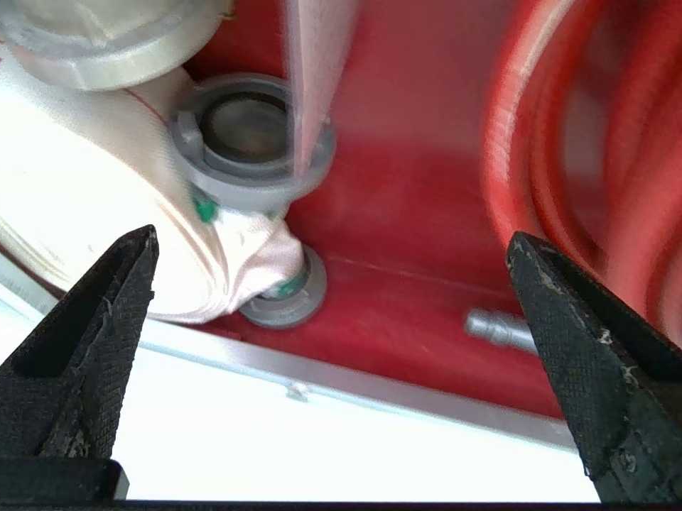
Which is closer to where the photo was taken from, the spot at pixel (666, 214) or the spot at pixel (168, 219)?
the spot at pixel (666, 214)

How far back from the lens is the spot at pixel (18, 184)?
0.289 m

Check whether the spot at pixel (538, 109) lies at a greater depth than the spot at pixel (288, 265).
nope

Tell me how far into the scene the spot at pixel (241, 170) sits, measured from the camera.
0.297 m

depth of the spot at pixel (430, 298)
0.558 m

